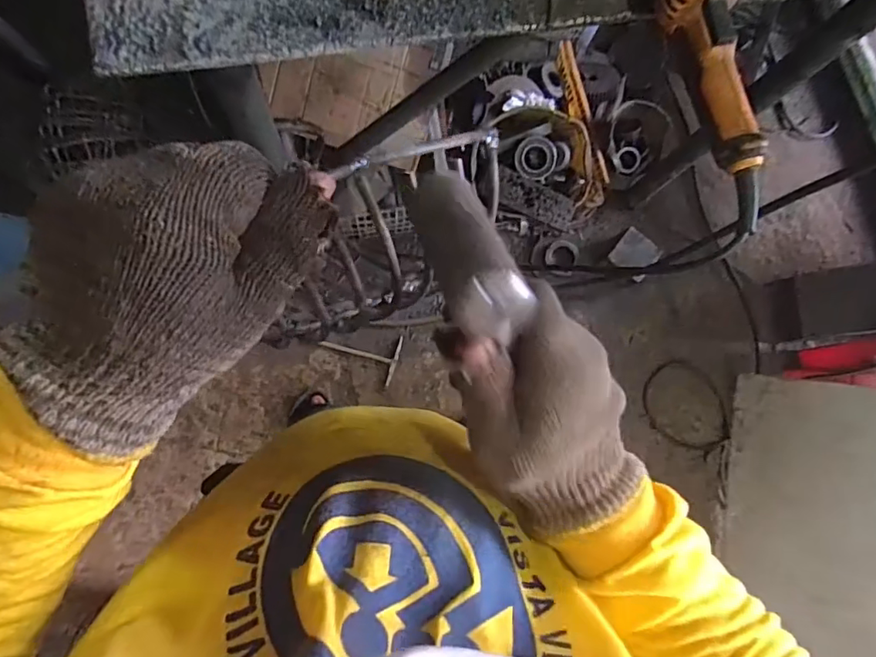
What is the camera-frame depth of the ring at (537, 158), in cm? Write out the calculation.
Edges: (535, 135), (535, 180)
True size parallel to the image plane ≈ 9.9 cm
Size in pixels = 180 - 135 = 45 px
Focal length ≈ 540 px
Distance = focal length · true size / size in pixels = 540 · 9.9 / 45 = 118.8 cm
